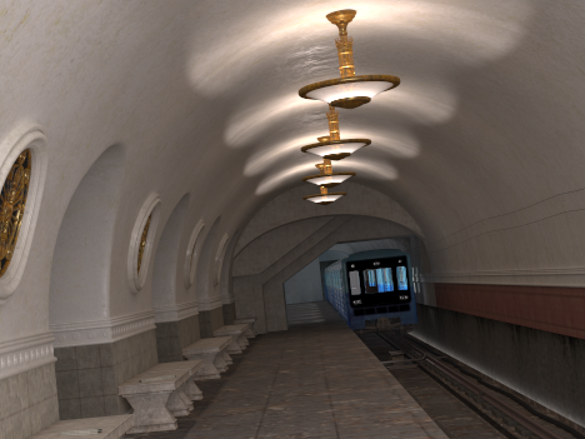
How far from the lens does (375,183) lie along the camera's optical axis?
93.6 feet

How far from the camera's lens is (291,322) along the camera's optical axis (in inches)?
1503

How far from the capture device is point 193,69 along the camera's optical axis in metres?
10.6

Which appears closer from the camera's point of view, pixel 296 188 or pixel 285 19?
pixel 285 19

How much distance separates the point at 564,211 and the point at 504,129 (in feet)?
4.28

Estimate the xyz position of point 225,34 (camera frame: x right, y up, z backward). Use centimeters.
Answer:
(-62, 171, -1019)

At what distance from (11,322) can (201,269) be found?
15.8 metres

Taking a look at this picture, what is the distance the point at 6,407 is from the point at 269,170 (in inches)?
627

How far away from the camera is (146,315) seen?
14136 mm

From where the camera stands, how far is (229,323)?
29.5 meters

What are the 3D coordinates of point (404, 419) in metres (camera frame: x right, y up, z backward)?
(1.06, -1.91, -10.72)

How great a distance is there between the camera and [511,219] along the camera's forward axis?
706 inches

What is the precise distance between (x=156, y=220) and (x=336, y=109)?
4.74 meters

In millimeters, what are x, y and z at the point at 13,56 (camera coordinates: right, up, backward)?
(-1614, 940, -6311)

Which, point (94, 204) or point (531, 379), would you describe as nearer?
point (94, 204)

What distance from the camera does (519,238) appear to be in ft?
58.6

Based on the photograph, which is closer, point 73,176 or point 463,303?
point 73,176

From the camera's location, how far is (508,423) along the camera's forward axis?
54.4 ft

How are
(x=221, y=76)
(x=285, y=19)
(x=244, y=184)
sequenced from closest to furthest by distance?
(x=285, y=19)
(x=221, y=76)
(x=244, y=184)

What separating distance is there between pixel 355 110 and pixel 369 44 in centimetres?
498

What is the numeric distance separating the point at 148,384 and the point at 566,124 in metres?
5.31

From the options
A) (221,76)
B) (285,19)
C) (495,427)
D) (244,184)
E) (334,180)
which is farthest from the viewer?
(244,184)

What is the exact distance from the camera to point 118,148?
410 inches
